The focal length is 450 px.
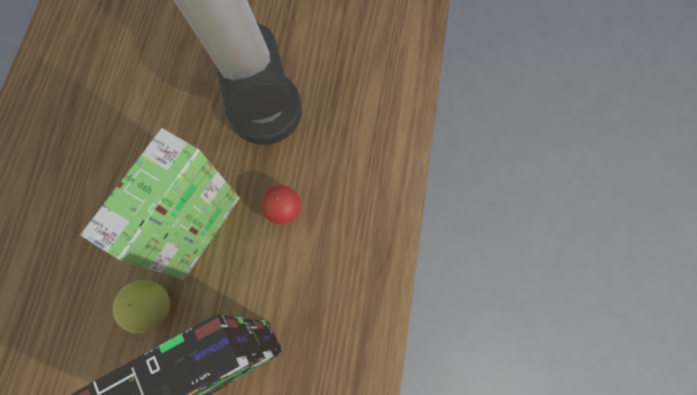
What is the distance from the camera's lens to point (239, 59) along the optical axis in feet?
2.02

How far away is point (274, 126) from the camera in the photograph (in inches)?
31.36

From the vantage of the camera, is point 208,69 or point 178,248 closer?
point 178,248

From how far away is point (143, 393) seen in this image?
1.418 ft

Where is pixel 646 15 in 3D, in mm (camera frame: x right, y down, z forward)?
(1308, -799, 1988)

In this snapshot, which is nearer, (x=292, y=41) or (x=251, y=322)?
(x=251, y=322)

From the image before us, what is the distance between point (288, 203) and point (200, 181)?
6.03 inches

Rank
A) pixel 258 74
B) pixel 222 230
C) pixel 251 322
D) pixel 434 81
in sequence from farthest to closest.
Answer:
pixel 434 81 > pixel 222 230 > pixel 258 74 > pixel 251 322

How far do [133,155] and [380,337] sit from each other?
541 millimetres

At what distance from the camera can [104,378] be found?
0.44 m

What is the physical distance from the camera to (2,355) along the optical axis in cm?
72.5

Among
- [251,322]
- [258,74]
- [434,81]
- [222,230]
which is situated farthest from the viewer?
[434,81]

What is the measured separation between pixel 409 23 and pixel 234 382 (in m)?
0.72

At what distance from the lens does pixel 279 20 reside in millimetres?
901

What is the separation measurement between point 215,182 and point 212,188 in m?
0.01

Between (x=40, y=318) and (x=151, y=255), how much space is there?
0.965ft

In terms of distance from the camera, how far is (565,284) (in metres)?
1.66

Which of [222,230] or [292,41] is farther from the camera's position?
[292,41]

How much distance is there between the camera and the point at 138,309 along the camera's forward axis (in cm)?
67.2

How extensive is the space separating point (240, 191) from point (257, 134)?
104 millimetres

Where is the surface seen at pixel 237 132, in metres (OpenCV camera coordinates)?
(-0.200, -0.116, 0.814)

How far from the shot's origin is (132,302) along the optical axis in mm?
673

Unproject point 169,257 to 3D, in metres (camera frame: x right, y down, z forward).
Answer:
(-0.262, 0.087, 0.665)
